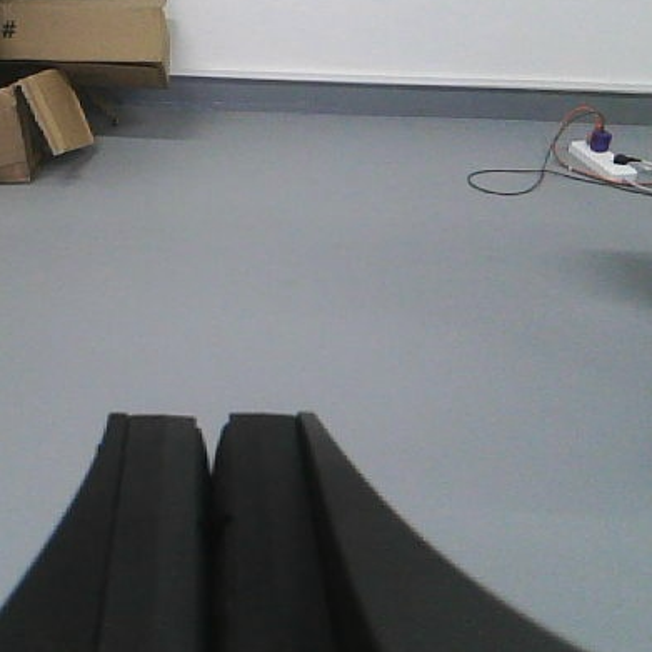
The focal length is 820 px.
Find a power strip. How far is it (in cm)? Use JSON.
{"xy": [599, 164], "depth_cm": 226.7}
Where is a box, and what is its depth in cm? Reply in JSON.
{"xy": [105, 39], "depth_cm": 222.7}
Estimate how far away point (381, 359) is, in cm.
156.9
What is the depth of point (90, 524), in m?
0.11
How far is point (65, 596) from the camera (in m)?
0.10
